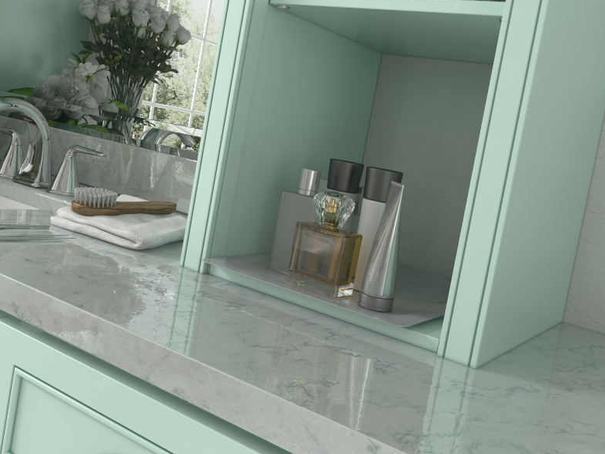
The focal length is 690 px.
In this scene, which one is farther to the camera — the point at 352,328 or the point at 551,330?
the point at 551,330

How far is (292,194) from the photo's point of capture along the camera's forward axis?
13.9 ft

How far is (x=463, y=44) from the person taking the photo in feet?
3.65

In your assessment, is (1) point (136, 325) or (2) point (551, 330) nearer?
(1) point (136, 325)

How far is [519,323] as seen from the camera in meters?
0.97

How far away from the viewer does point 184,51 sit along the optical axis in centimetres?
169

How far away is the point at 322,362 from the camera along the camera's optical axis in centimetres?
76

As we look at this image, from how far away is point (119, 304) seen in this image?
33.2 inches

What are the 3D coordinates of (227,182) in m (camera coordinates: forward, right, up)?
(1.07, -0.12, 0.07)

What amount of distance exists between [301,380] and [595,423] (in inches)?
12.2

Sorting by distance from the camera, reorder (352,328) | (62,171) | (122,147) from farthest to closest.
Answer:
(122,147) > (62,171) > (352,328)

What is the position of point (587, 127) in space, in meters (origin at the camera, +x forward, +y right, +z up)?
(1.07, 0.45, 0.16)

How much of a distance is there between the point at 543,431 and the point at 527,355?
0.90 feet

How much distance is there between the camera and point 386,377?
75 centimetres

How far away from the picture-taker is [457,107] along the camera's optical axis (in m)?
1.30

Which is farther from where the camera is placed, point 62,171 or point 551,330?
point 62,171

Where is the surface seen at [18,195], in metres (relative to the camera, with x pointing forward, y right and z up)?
(1.67, -0.69, 0.08)

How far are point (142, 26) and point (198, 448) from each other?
1337 millimetres

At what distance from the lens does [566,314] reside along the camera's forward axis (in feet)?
3.94

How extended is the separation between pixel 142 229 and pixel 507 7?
700 mm

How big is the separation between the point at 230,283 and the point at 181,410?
0.34 m

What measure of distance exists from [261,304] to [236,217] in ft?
0.67

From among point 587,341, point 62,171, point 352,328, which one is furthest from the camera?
point 62,171
